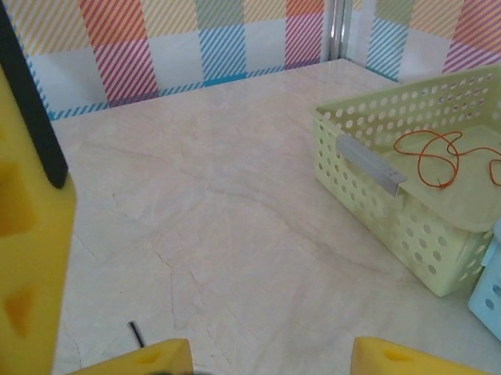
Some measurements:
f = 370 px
Should the operator aim the camera further right or left to push the yellow-green basket at (383, 180) out of the frame sooner? Answer: left
If you cut the photo in half but wanted to keep the part of the yellow-green basket at (383, 180), which half would you keep, left or right? Answer: right
